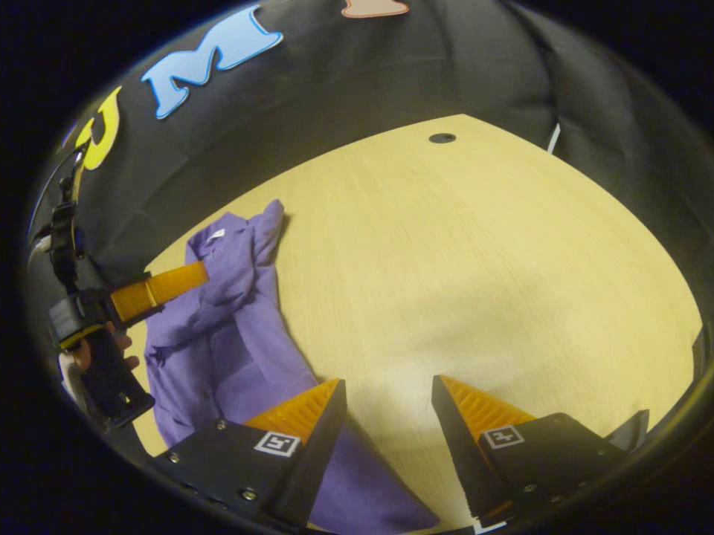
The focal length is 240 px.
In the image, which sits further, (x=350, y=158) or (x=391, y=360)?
(x=350, y=158)

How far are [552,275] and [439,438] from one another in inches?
7.90

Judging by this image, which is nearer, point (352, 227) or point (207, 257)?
point (352, 227)

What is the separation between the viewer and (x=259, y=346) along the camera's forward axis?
0.731ft

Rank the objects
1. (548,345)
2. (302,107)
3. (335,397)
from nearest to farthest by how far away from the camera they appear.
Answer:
1. (335,397)
2. (548,345)
3. (302,107)

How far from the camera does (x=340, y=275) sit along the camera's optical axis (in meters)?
0.279

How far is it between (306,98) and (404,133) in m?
0.257

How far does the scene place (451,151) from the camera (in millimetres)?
369

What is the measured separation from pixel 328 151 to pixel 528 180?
0.476 meters

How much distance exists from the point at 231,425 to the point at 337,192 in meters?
0.401

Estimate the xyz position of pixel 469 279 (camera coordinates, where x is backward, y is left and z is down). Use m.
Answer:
(-0.213, -0.109, 0.012)

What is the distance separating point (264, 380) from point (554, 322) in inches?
11.47

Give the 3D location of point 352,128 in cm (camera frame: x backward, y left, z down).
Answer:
(-50.6, 2.1, -39.6)

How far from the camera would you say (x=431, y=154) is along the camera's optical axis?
384mm

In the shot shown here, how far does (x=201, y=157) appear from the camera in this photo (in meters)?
0.459

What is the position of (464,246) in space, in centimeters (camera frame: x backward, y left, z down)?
(-23.8, -11.5, -2.7)

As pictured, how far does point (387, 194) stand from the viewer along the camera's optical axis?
0.345 meters

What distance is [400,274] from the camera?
0.811ft

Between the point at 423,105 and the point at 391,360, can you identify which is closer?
the point at 391,360

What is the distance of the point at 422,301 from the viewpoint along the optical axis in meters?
0.219

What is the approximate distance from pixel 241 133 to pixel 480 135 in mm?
543

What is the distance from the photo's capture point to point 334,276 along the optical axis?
281 mm

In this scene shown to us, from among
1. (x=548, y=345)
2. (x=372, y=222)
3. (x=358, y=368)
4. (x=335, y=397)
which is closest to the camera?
(x=335, y=397)
